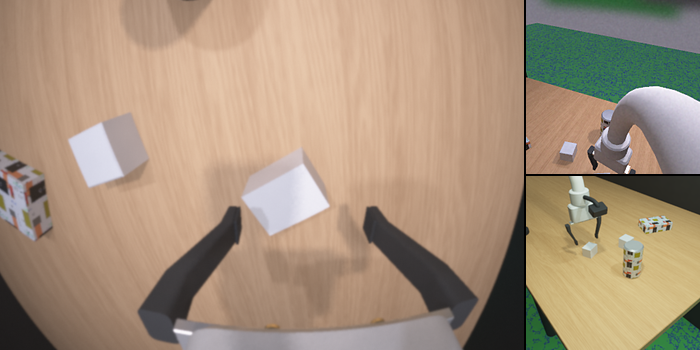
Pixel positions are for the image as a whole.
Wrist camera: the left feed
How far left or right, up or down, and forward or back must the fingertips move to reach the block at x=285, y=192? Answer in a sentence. The displacement from the fingertips to the block at x=285, y=192 in the end-effector frame is 0.011 m to the left, 0.002 m up and 0.031 m forward.
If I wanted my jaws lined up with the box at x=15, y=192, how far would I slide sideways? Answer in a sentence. Compared with the fingertips, the box at x=15, y=192 sits off to the side by 0.334 m to the left.
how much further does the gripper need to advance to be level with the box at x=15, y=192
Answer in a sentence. Along the tool axis, the box at x=15, y=192 sits beyond the tool tip by 0.046 m.
